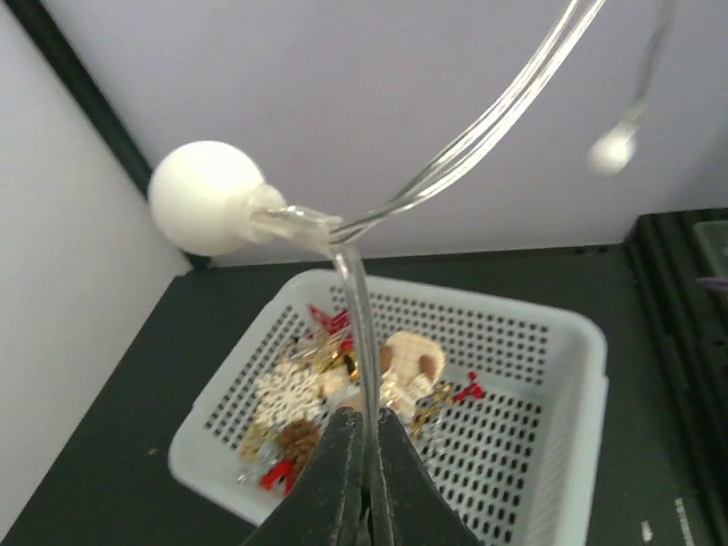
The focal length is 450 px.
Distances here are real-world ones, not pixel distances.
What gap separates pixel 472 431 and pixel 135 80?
0.62m

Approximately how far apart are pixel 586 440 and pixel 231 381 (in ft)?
1.09

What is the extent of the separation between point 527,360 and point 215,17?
529mm

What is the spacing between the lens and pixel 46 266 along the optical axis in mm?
569

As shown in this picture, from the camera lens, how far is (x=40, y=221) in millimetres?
565

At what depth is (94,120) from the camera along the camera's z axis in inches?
24.92

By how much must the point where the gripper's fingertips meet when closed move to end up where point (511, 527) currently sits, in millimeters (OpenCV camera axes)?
(126, 187, 292)

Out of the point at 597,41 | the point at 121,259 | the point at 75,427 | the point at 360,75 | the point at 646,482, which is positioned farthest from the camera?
the point at 121,259

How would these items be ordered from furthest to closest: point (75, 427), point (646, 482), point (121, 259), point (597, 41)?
point (121, 259) → point (75, 427) → point (597, 41) → point (646, 482)

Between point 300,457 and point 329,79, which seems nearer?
point 300,457

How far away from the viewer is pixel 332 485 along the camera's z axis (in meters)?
0.06

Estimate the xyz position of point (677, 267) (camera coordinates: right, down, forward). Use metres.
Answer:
(0.379, -0.010, 0.538)

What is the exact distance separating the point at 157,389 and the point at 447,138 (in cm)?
52.1

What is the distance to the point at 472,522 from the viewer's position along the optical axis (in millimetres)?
402

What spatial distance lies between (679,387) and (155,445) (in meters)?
0.59

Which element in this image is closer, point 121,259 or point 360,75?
point 360,75

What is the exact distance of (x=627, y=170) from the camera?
572 mm

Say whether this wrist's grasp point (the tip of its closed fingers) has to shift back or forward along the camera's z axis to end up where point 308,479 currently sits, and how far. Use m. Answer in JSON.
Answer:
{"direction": "back", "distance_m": 0.034}

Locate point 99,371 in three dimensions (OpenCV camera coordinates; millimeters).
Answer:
(-384, 137, 639)

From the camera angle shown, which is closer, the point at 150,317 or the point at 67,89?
the point at 67,89

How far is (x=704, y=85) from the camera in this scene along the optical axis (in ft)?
1.60

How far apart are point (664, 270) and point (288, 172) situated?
0.52m

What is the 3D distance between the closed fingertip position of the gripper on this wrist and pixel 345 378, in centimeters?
43.4

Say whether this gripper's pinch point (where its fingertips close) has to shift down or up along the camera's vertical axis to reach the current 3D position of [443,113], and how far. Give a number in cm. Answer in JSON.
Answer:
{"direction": "up", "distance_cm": 23.9}

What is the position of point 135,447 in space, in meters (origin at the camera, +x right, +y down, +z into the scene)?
(-0.288, 0.214, 0.554)

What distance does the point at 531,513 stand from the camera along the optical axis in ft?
1.26

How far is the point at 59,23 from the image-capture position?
57.1cm
